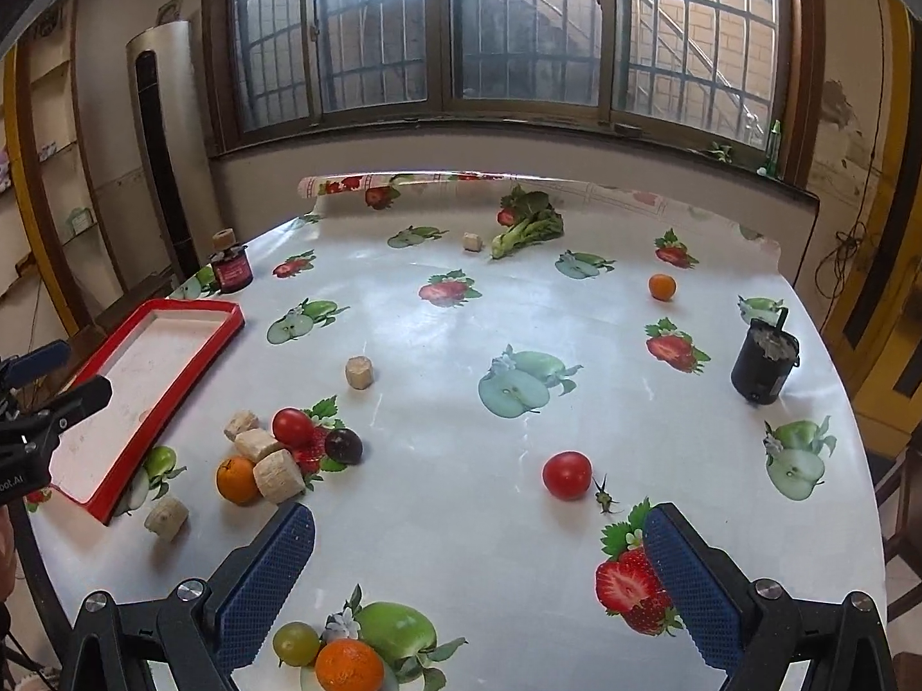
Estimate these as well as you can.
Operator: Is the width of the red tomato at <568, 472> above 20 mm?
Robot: Yes
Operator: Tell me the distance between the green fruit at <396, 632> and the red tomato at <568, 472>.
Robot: 148 mm
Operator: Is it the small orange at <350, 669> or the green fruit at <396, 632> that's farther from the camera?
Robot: The green fruit
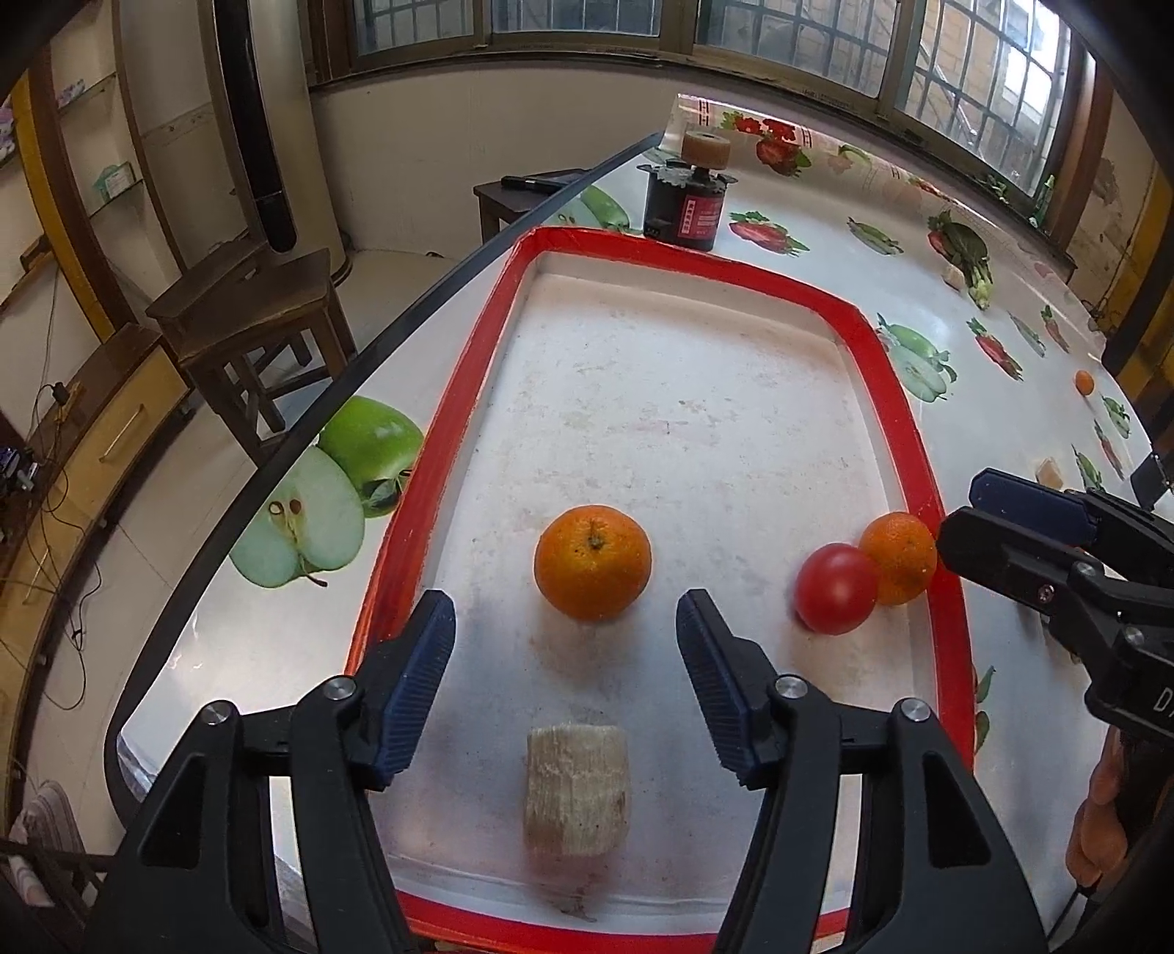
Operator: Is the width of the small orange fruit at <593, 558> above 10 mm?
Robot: Yes
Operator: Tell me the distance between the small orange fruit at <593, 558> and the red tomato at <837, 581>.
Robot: 83 mm
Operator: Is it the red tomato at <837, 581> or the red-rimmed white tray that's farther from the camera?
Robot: The red-rimmed white tray
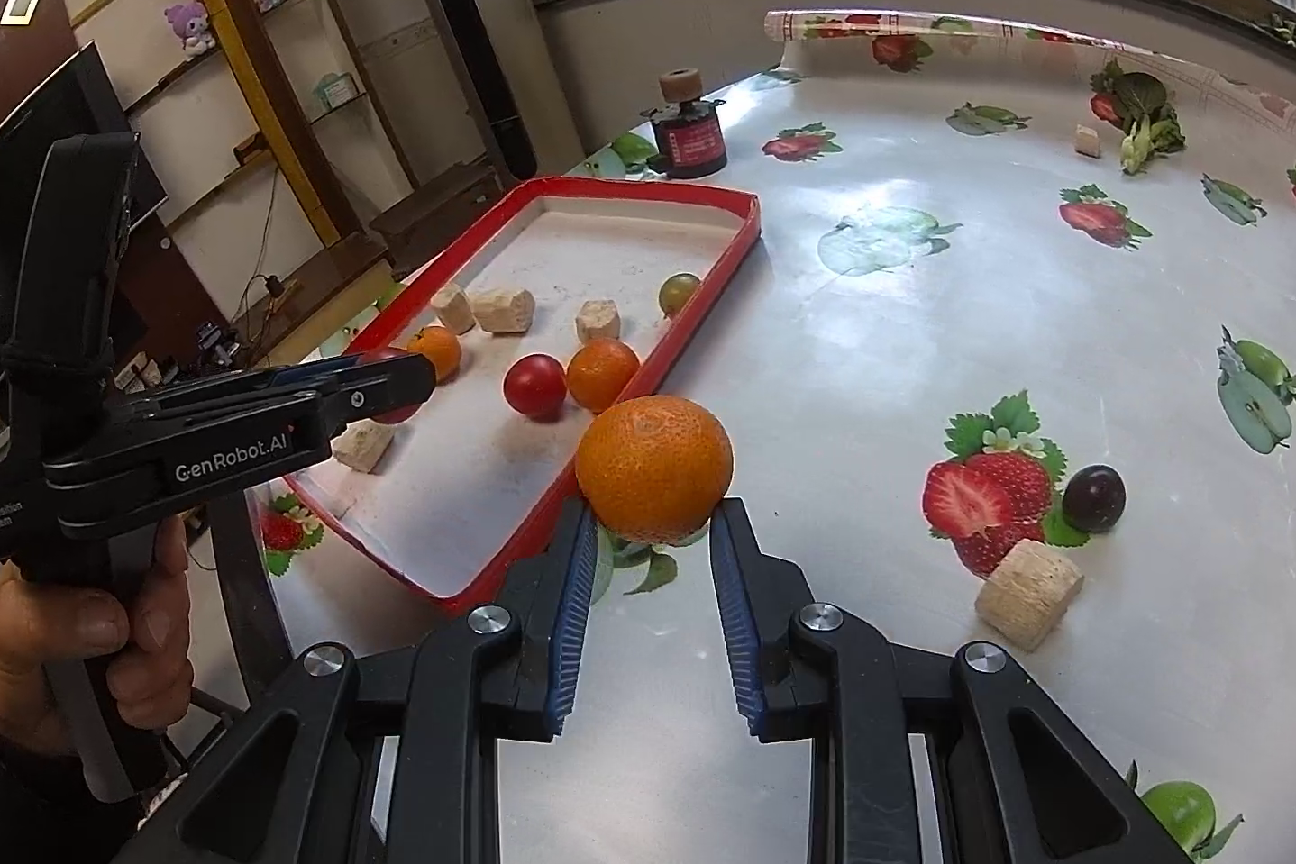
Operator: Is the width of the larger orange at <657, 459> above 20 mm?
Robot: Yes
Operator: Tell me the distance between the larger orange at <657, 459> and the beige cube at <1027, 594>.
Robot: 130 mm
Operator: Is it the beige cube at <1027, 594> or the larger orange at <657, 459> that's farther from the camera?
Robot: The beige cube
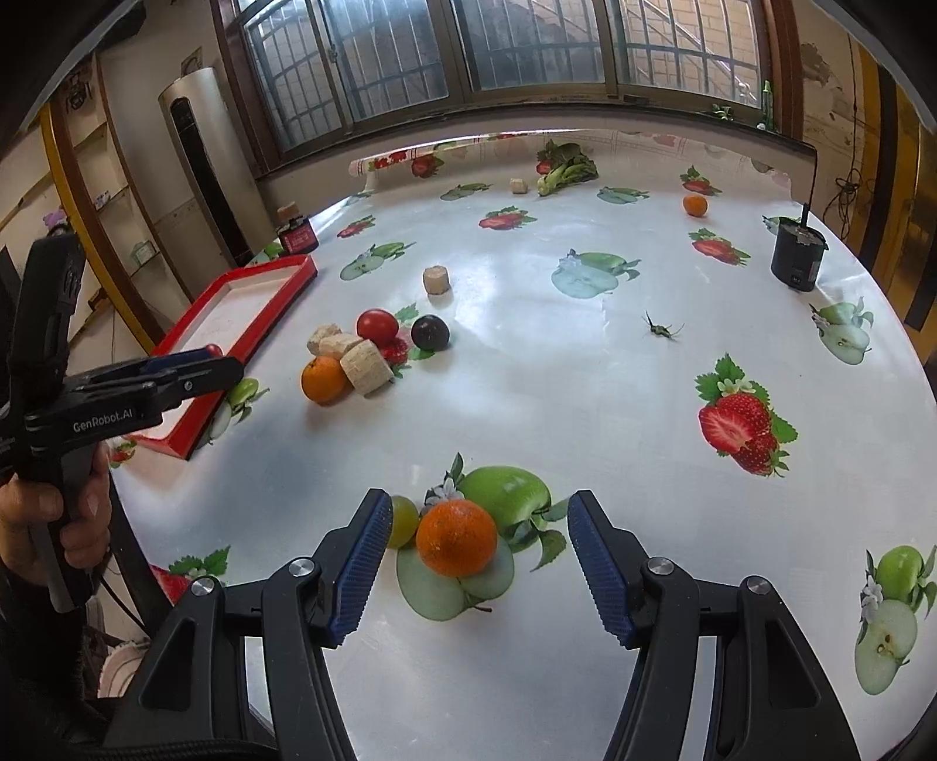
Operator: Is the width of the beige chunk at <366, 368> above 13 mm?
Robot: Yes
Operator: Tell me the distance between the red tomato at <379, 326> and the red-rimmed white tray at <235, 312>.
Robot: 297 mm
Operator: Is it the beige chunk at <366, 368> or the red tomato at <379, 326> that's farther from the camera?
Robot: The red tomato
